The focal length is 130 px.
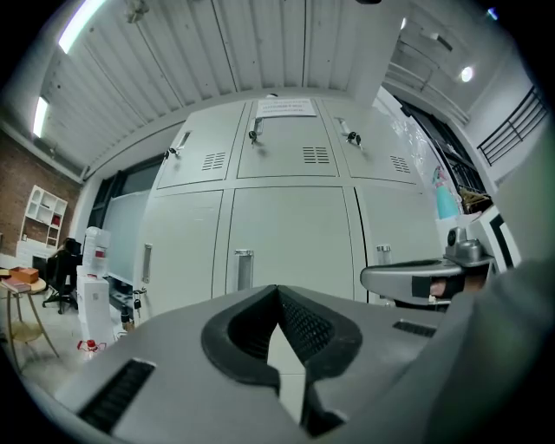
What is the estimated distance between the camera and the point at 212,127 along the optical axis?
38.9cm

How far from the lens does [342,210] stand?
0.28 meters

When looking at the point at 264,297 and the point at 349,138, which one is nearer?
the point at 264,297

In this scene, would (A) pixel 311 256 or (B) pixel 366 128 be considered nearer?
(A) pixel 311 256

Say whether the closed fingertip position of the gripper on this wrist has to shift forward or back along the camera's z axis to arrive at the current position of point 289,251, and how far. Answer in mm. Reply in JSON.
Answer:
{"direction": "forward", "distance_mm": 148}

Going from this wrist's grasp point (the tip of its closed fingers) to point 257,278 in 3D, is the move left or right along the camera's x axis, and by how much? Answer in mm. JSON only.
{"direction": "left", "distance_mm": 46}

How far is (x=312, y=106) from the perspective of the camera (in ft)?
1.31

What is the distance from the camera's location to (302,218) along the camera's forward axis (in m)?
0.28

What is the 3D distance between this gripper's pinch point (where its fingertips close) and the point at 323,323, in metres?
0.06

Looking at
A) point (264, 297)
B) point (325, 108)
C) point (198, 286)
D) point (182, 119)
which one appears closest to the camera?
point (264, 297)

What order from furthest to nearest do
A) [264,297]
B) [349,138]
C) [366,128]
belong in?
[366,128]
[349,138]
[264,297]

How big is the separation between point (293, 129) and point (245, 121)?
6.80 inches

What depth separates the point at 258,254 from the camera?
0.852 ft

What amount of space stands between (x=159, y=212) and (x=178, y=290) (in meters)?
0.22

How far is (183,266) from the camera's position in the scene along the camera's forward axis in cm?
25.7

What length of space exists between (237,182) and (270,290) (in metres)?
0.28

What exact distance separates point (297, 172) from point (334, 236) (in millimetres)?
176

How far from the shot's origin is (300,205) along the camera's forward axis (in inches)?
11.22

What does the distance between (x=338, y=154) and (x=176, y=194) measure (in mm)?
470

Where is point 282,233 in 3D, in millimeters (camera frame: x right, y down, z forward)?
(10, 25, 269)

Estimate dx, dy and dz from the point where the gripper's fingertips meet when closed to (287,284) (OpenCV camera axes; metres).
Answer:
(0.012, 0.070, 0.130)

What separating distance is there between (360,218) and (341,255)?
0.10m

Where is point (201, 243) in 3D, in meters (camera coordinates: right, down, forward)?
(-0.172, 0.050, 0.272)

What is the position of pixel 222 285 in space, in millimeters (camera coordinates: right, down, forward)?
(-114, 134, 244)

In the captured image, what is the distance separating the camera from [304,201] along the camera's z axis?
0.941ft

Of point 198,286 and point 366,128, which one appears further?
point 366,128

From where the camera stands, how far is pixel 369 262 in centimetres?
23.7
